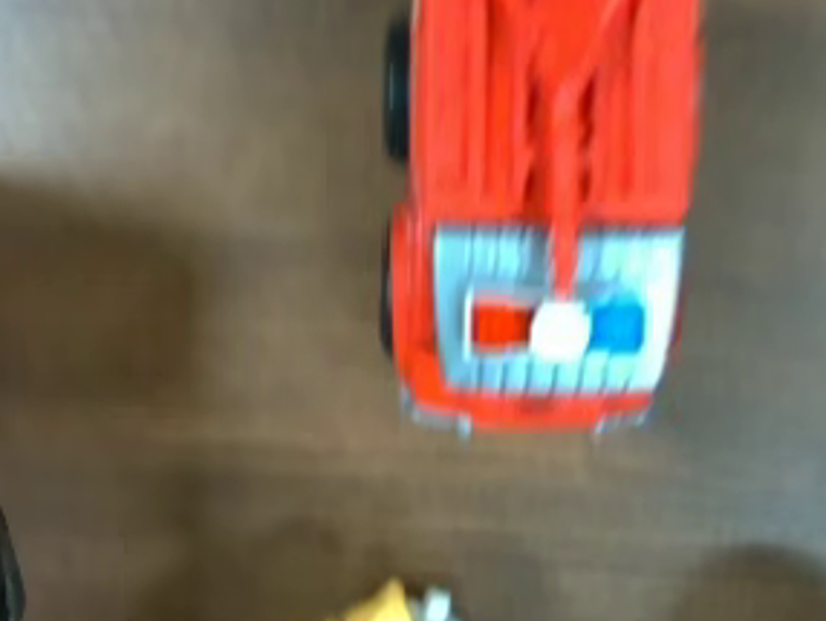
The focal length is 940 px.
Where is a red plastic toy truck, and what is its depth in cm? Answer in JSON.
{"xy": [544, 64], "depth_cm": 14.7}
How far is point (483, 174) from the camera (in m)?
0.15
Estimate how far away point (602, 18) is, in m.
0.15
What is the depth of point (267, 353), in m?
0.22
